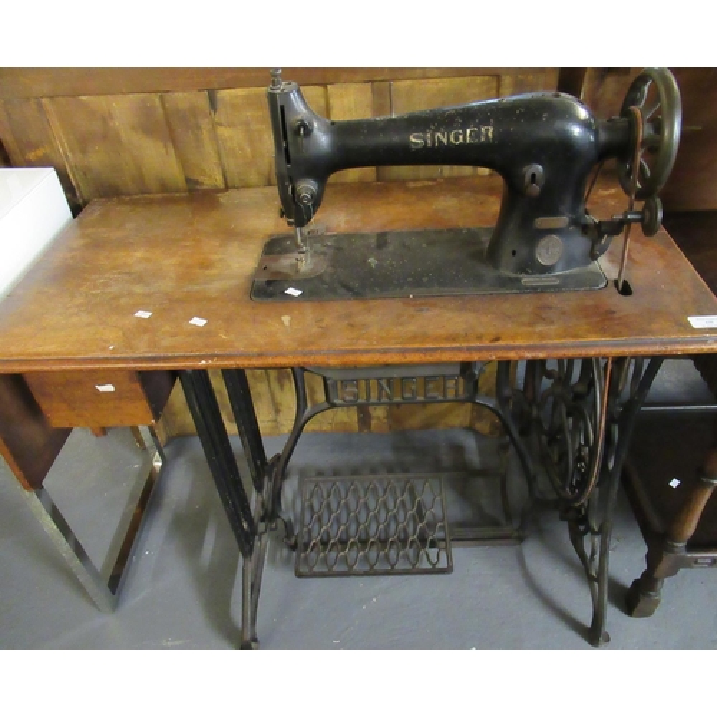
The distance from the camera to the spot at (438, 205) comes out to 1.19 meters.
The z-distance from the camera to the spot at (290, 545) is 1.38 meters.
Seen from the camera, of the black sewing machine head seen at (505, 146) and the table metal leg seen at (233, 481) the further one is the table metal leg.
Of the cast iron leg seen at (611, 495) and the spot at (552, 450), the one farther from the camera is the spot at (552, 450).
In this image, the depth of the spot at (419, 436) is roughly 1.56 meters.
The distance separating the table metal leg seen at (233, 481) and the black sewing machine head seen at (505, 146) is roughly 0.57 meters.
